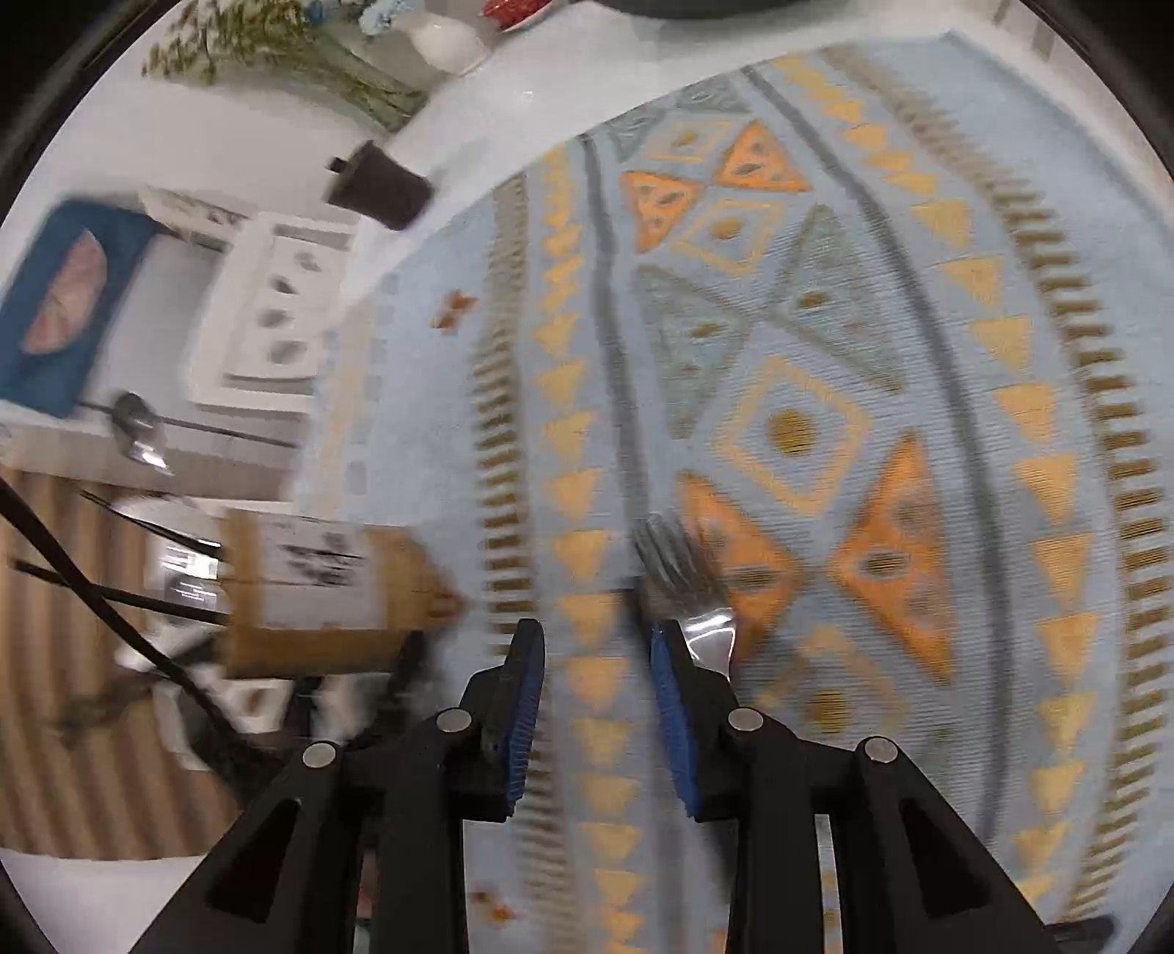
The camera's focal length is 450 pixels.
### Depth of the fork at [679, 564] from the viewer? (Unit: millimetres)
167 mm.

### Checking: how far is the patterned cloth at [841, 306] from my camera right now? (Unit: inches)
5.3 in.

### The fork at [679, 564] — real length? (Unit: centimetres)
6.4 cm.

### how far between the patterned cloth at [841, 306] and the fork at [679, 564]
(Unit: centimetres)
11.8 cm.

